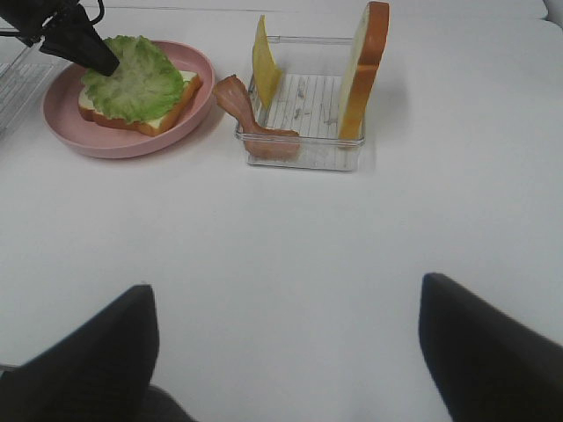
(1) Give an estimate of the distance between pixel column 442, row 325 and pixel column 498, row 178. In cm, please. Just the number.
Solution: 38.8
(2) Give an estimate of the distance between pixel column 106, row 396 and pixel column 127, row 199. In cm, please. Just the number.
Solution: 38.4
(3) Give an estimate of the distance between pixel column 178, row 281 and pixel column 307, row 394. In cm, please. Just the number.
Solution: 14.7
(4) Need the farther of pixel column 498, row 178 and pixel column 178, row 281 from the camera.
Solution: pixel column 498, row 178
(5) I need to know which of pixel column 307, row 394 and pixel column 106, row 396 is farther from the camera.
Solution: pixel column 307, row 394
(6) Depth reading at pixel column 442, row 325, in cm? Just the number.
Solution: 11.4
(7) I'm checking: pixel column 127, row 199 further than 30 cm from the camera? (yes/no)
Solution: Yes
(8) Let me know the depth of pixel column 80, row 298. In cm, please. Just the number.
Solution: 38.8
